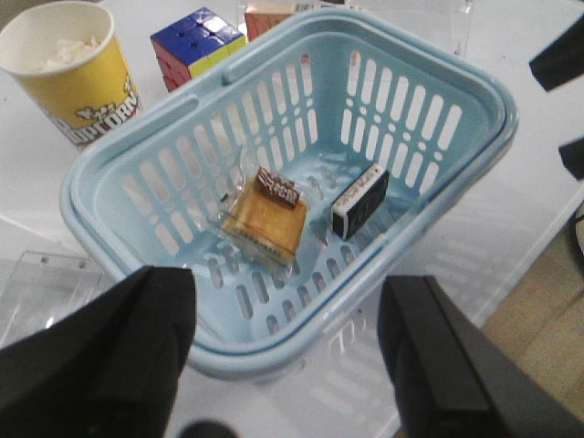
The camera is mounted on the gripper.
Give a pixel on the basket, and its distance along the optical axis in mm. (137, 137), 361 mm
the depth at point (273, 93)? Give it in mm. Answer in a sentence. Along the camera's viewing axis, point (273, 93) is 440 mm out.
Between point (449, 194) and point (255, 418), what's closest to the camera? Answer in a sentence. Looking at point (449, 194) and point (255, 418), the camera sits closer to point (449, 194).
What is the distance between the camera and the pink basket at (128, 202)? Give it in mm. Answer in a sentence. I can't find the pink basket in this picture.
